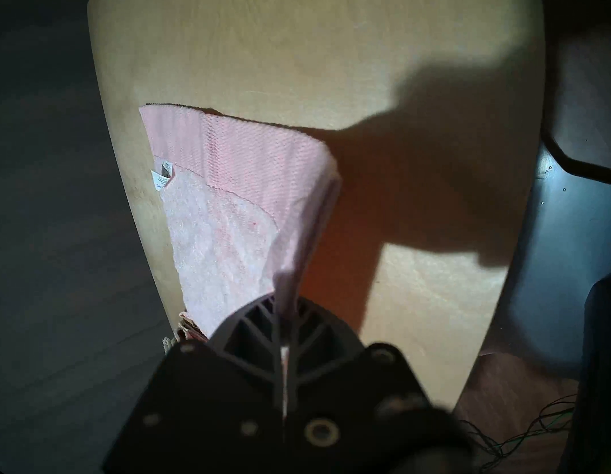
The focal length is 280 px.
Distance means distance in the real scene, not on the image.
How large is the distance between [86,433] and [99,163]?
1260 mm

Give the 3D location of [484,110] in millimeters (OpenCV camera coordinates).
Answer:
(62, -43, 88)

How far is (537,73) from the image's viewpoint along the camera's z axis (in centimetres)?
7.2

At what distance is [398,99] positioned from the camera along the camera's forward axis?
0.350 feet

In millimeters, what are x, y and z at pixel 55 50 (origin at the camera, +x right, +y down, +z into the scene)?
(-761, -563, 616)

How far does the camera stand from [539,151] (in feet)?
0.28

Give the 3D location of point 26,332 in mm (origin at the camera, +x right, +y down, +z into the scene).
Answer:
(-1019, 370, 802)

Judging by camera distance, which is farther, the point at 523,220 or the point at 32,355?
the point at 32,355

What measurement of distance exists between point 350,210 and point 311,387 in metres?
0.10

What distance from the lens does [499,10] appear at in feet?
0.23

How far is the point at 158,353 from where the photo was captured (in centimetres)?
125.0

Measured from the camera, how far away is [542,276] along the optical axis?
62.5 centimetres

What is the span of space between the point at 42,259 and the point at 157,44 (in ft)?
3.28

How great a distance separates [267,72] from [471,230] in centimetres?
13.1

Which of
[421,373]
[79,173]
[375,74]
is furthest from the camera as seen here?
[79,173]

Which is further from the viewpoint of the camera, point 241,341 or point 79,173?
point 79,173

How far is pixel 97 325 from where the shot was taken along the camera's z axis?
1.01 m

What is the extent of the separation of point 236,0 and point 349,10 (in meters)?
0.08

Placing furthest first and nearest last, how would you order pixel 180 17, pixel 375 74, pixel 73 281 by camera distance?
pixel 73 281, pixel 180 17, pixel 375 74

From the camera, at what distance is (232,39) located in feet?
0.51

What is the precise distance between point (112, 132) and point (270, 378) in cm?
53.4

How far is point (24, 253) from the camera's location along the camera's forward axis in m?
0.75
